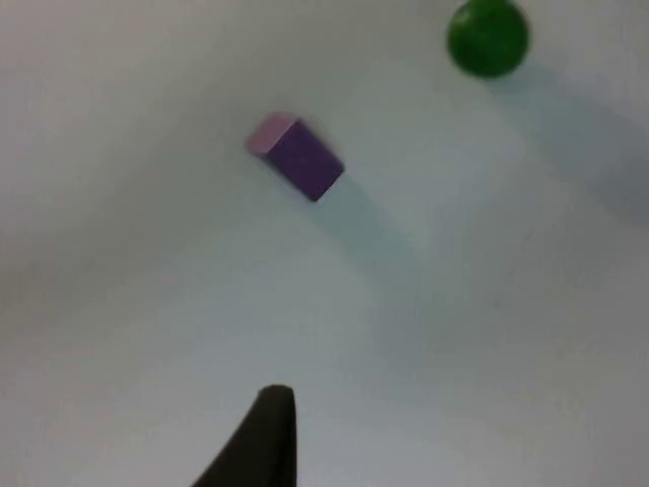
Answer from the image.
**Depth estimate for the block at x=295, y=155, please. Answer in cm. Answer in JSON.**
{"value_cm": 35.9}

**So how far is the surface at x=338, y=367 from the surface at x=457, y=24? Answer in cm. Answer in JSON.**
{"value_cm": 20.1}

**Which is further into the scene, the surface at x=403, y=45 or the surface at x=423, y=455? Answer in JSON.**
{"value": "surface at x=403, y=45"}

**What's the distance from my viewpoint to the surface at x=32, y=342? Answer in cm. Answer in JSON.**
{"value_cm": 37.2}

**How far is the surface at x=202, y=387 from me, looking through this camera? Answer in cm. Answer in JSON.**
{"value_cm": 34.9}

